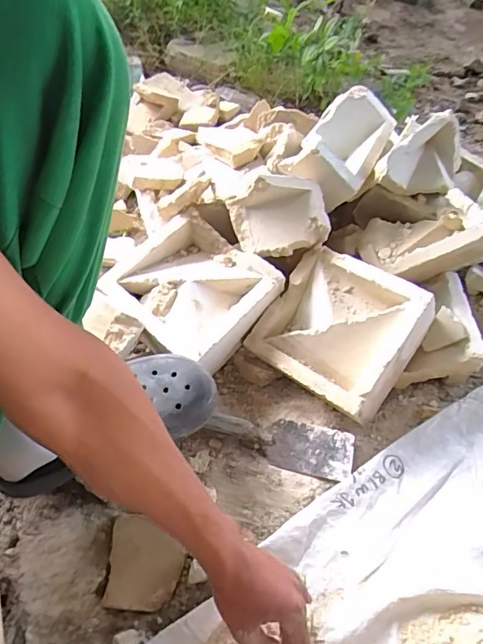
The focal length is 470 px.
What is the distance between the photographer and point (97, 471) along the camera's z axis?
34.5 centimetres

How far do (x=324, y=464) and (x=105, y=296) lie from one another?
15.10 inches

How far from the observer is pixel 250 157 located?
82.1 centimetres

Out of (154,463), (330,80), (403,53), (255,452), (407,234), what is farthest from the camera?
(403,53)

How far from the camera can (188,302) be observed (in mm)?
686

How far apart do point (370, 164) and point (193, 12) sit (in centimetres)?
84.5

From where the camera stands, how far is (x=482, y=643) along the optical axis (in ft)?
1.67

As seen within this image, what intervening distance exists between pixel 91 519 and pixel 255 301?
0.36m

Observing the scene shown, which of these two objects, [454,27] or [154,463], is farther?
[454,27]

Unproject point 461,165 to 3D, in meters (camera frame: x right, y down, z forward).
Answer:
(0.392, -0.279, 0.834)

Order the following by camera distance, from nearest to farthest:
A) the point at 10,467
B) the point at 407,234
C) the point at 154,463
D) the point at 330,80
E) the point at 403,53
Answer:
the point at 154,463, the point at 10,467, the point at 407,234, the point at 330,80, the point at 403,53

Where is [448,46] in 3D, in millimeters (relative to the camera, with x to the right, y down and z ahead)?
(979, -1302, 2213)

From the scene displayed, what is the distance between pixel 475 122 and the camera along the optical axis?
169.3cm

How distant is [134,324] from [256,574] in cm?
34.6

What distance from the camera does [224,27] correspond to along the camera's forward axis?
4.318 feet

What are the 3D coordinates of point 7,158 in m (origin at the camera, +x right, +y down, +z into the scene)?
(-0.127, -0.089, 0.255)

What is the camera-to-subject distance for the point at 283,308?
72.2cm

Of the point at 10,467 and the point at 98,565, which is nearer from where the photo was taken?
the point at 10,467

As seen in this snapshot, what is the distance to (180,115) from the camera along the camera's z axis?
112.3cm

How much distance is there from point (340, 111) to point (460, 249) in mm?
321

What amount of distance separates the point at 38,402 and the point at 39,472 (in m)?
0.25

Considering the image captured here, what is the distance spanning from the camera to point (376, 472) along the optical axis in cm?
62.3

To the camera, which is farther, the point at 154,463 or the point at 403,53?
the point at 403,53
